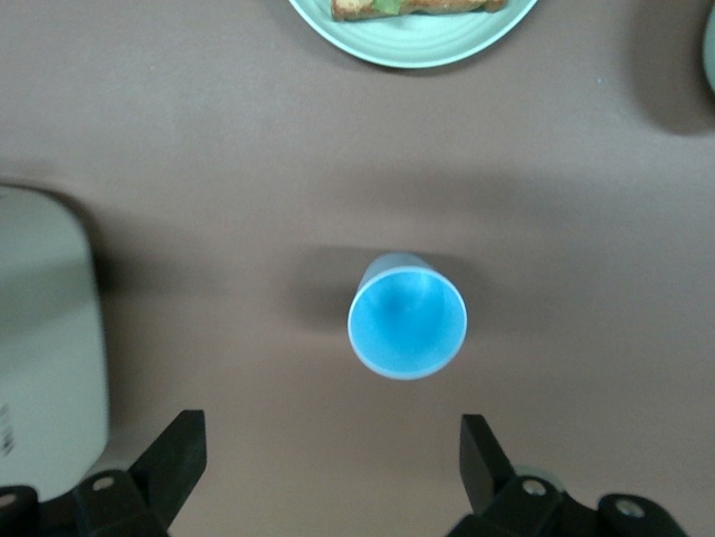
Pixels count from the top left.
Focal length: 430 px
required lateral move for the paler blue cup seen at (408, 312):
Right
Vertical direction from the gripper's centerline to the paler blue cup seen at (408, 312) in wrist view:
Up
